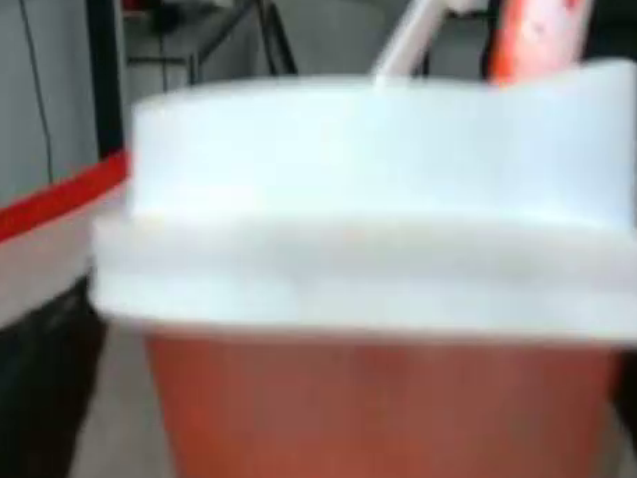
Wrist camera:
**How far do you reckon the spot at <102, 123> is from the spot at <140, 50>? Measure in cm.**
49.0cm

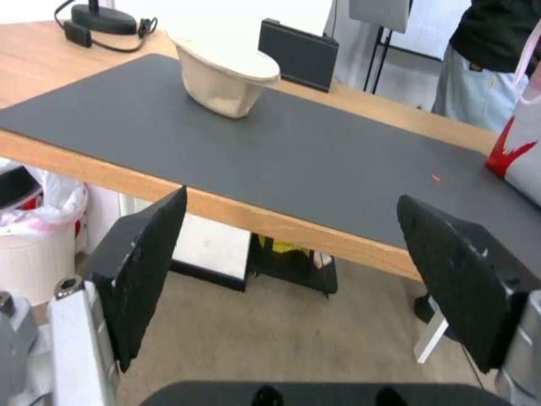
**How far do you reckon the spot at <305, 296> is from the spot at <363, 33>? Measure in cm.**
228.7cm

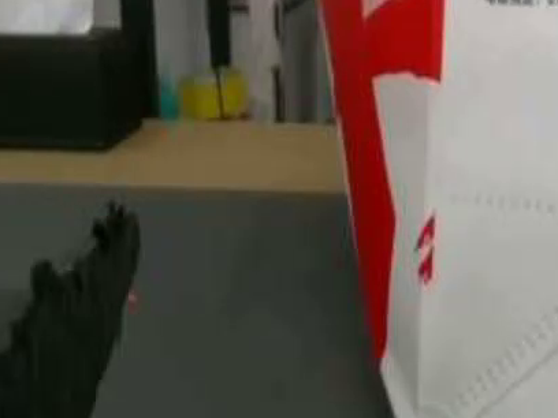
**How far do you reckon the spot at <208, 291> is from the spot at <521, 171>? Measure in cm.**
26.9cm

